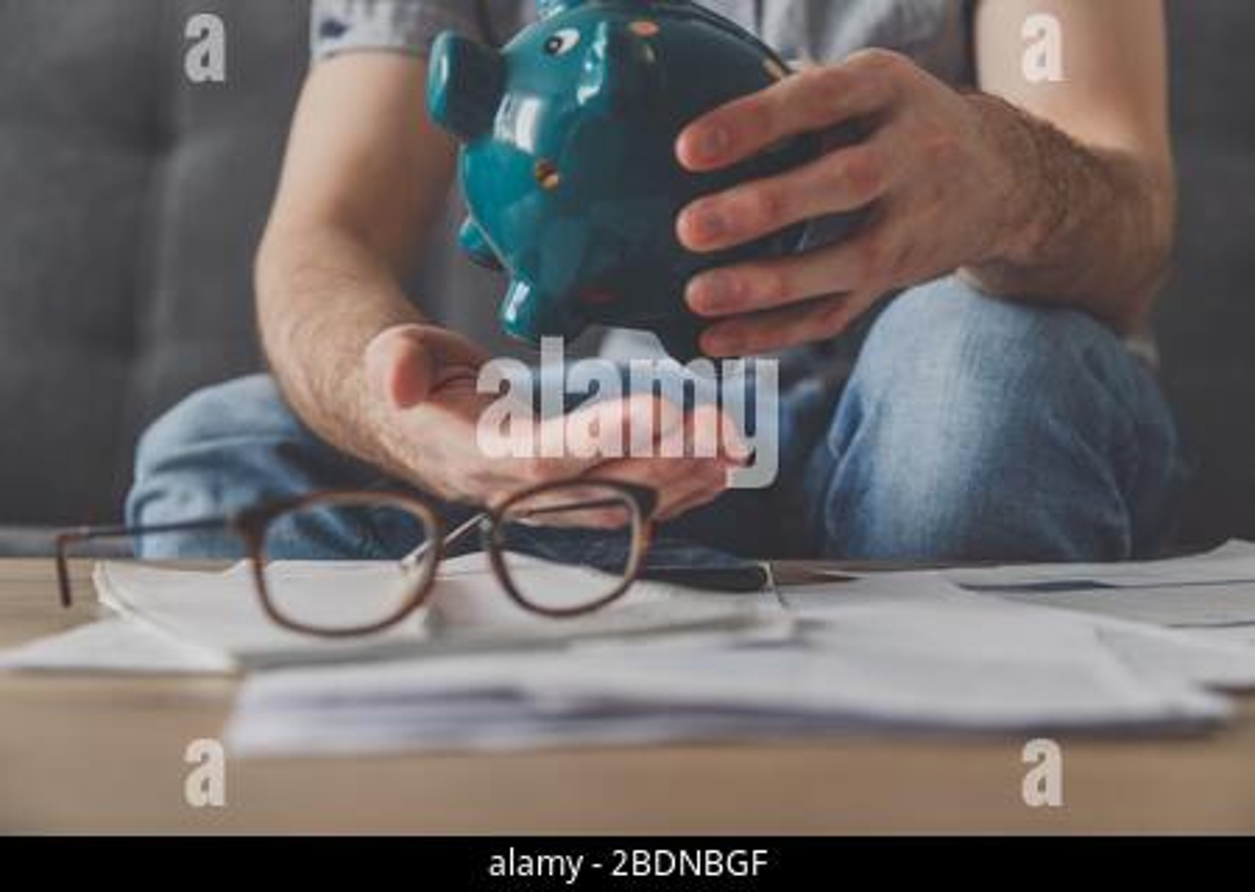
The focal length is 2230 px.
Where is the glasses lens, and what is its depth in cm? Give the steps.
Position in the image: (347, 581)
Endpoints: (266, 581), (433, 550)
Span in pixels = sqrt((433 - 266)**2 + (581 - 550)**2) = 170 px
Real span ~ 6.1 cm
Depth = focal length * real span / span in pixels = 2230 * 6.1 / 170 = 80.0 cm
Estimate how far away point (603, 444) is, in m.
0.718
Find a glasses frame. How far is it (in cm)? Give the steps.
Position in the image: (425, 556)
Endpoints: (57, 556), (648, 539)
Span in pixels = sqrt((648 - 57)**2 + (556 - 539)**2) = 591 px
Real span ~ 17.5 cm
Depth = focal length * real span / span in pixels = 2230 * 17.5 / 591 = 66.0 cm
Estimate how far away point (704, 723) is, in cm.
56.8
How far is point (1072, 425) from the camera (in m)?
0.926
